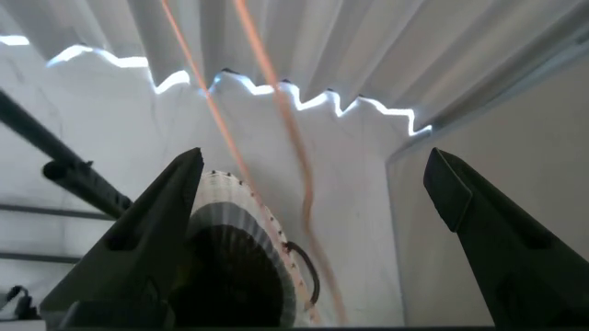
How far from the camera would you say the spot at (x=73, y=222) is? (in inches) Return JSON.
=> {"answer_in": 39.3}
How far is the spot at (x=328, y=20) from where the picture was taken? (in inches) Return JSON.
=> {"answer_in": 37.5}
What is the distance between the camera and the spot at (x=378, y=265)? (in inches) Return JSON.
=> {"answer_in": 46.7}
